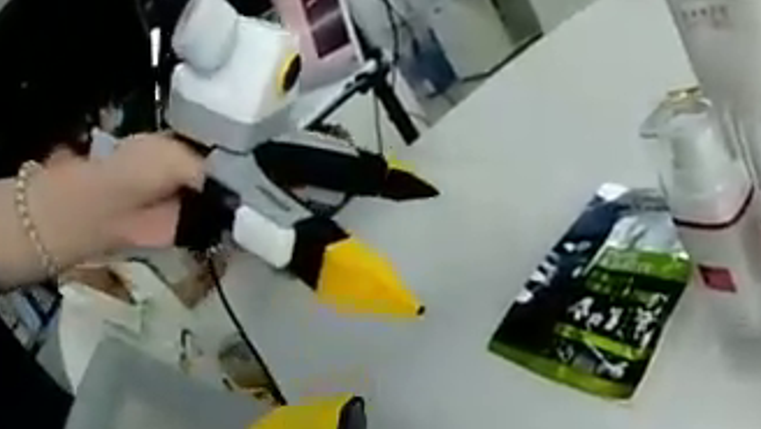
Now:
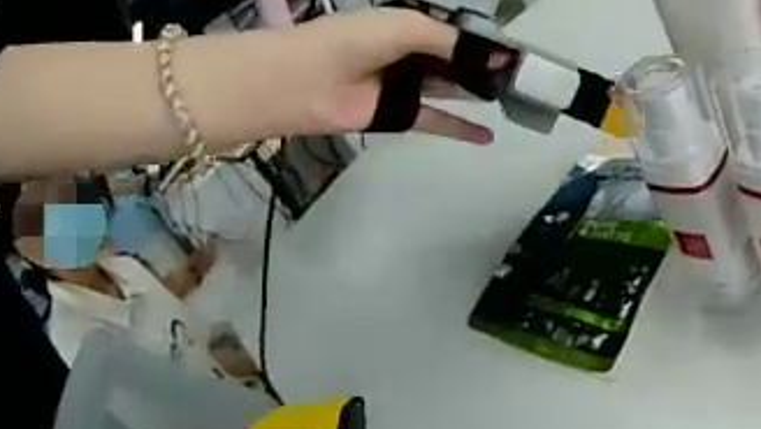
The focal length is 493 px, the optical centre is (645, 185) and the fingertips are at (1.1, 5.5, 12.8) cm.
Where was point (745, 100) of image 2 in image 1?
out of view
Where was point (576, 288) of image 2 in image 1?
[597, 317]
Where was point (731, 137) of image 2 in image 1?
[758, 176]
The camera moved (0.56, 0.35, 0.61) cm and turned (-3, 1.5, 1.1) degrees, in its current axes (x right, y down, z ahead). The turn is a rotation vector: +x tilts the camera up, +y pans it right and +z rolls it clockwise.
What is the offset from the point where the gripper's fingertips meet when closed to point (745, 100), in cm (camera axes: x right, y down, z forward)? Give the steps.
Same point in image 1: out of view, so can't triangulate
Depth: about 14.5 cm
Right of the camera = (x - centre x) * depth / focal length = (745 - 645) * 14.5 / 493 = 2.9 cm
Down from the camera = (y - centre y) * depth / focal length = (100 - 185) * 14.5 / 493 = -2.5 cm
From the fingertips = (right, down, depth) - fingertips = (2.9, -2.5, 14.5) - (1.1, 5.5, 12.8) = (1.8, -8.0, 1.7) cm
Would closing now pinch that exact spot? no
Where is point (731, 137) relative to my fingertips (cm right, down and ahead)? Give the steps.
Same point in image 1: (758, 176)
Lens distortion: small
Without the rotation = (758, 176) rotated by (3, -1.5, -1.1) degrees = (744, 148)
Parallax in x = 744 - 731 = 13 px
Pixels from centre = 744 - 645 = 99 px
Depth = (focal length * move right - pixels from centre * move ahead) / parallax = (493 * 0.56 - 99 * 0.61) / 13 = (276.08 - 60.39) / 13 = 215.69 / 13 = 16.6 cm
Right of the camera = (x - centre x) * depth / focal length = (731 - 645) * 16.6 / 493 = 2.9 cm
Down from the camera = (y - centre y) * depth / focal length = (137 - 185) * 16.6 / 493 = -1.6 cm
From the fingertips = (right, down, depth) - fingertips = (2.9, -1.6, 16.6) - (1.1, 5.5, 12.8) = (1.8, -7.1, 3.8) cm
Would closing now pinch that exact spot? no
